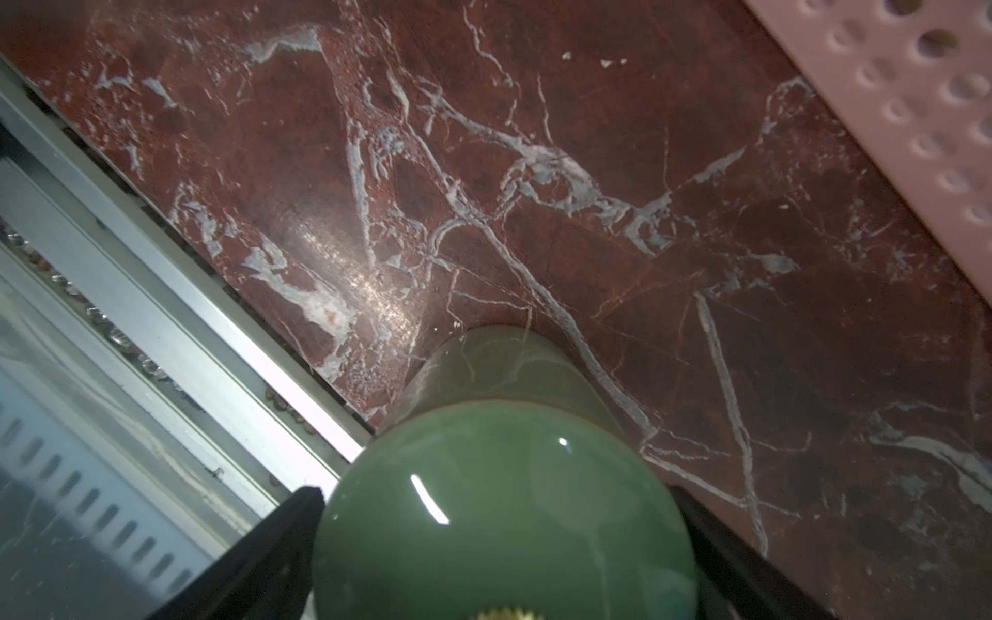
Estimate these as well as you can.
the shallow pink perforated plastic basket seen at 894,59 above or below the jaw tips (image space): above
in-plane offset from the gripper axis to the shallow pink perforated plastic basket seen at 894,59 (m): 0.120 to the right / 0.103 up
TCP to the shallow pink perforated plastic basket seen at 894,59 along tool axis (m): 0.061
